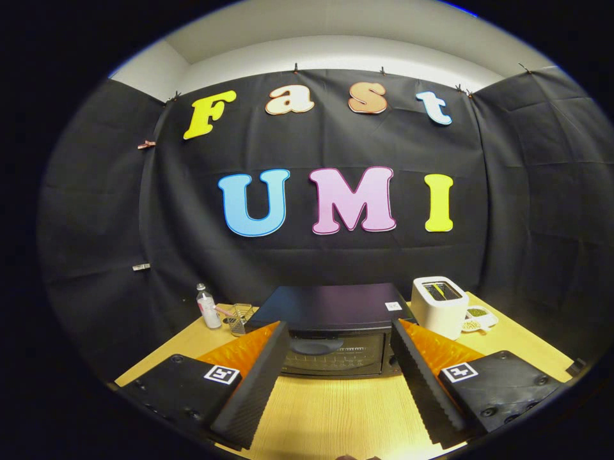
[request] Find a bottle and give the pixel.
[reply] (208,307)
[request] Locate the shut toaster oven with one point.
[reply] (332,335)
